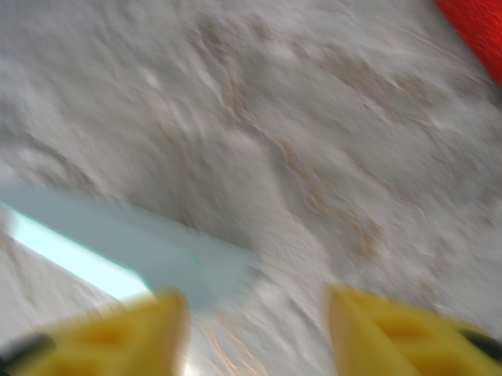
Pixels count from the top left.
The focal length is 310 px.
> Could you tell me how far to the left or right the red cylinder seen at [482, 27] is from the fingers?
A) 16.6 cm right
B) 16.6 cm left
A)
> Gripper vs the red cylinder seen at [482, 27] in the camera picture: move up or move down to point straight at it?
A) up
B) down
A)
